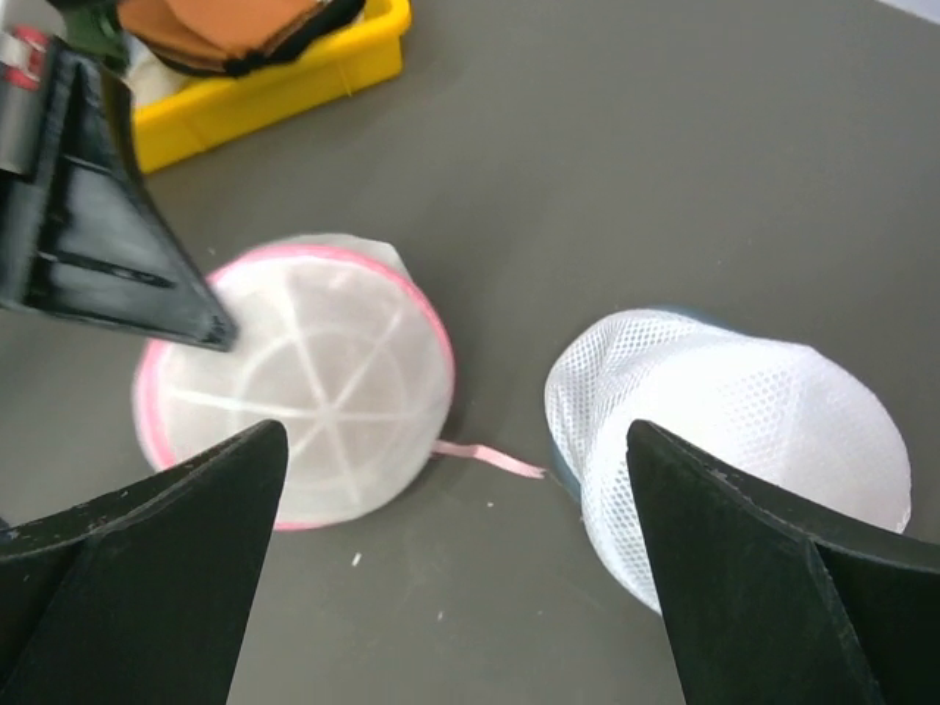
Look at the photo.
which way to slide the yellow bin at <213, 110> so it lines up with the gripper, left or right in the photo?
right
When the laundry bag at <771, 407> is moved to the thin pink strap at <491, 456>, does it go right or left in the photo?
left
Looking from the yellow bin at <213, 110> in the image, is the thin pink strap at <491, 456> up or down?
down
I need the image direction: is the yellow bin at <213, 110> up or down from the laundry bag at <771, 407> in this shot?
up
